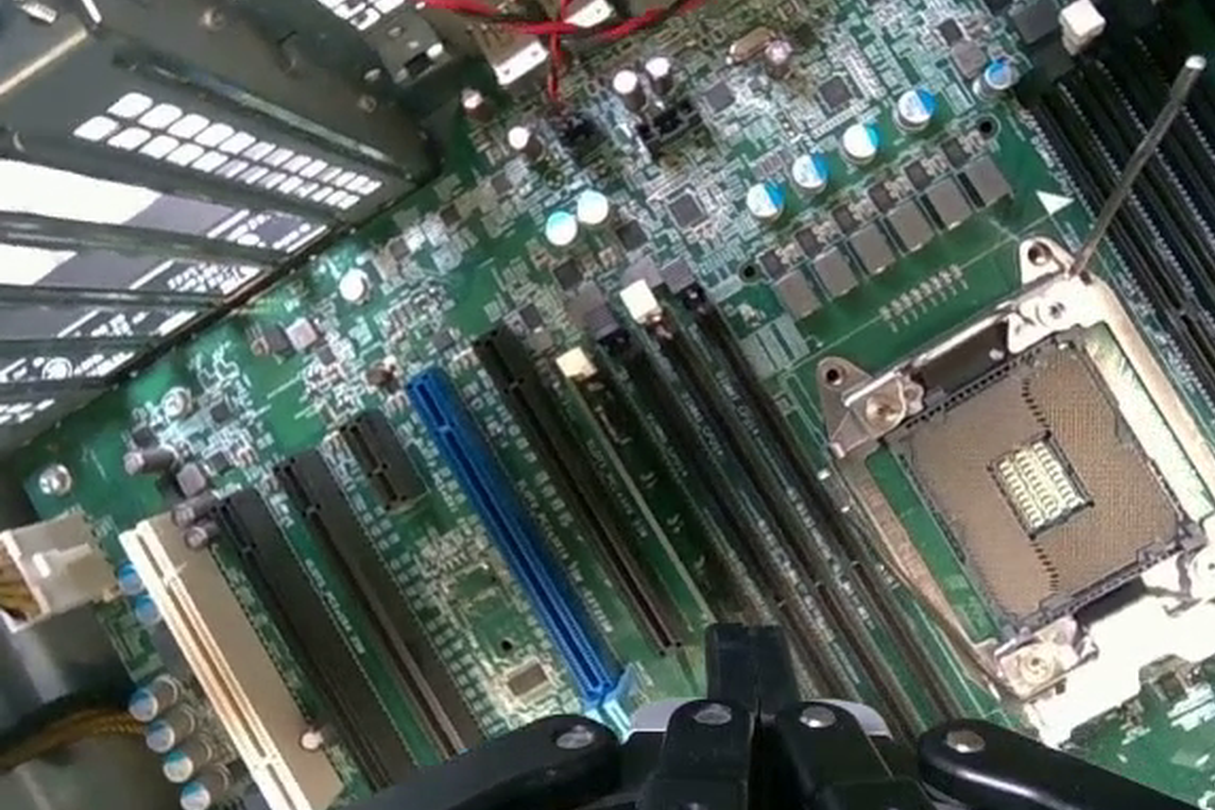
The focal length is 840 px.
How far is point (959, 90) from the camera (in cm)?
20.1
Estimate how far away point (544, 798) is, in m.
0.086
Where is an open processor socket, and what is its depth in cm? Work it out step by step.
Pixel: (1044, 481)
Edges: (955, 334), (1152, 670)
Span in pixels = sqrt((1152 - 955)^2 + (670 - 334)^2) = 389 px
True span: about 8.8 cm
Depth = focal length * true span / span in pixels = 840 * 8.8 / 389 = 19.0 cm
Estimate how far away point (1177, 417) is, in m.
0.196
